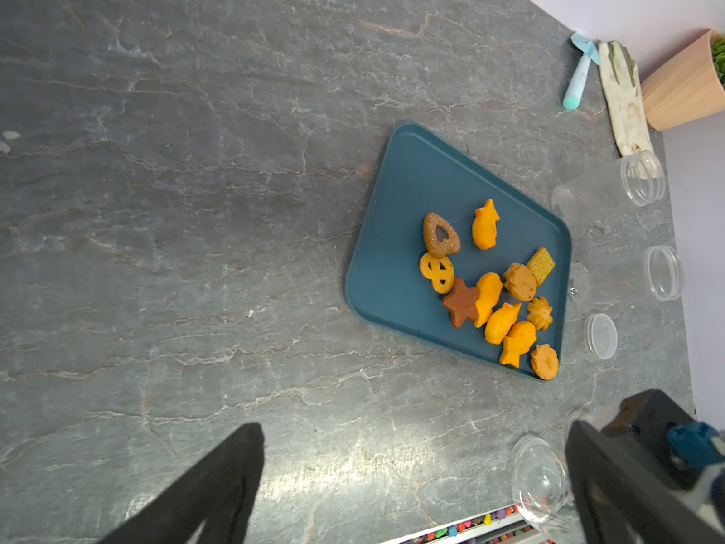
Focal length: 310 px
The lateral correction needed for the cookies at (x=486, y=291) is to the right.
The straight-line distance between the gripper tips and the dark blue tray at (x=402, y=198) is twenty-seven centimetres.
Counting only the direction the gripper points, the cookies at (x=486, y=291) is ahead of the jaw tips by twenty-four centimetres.
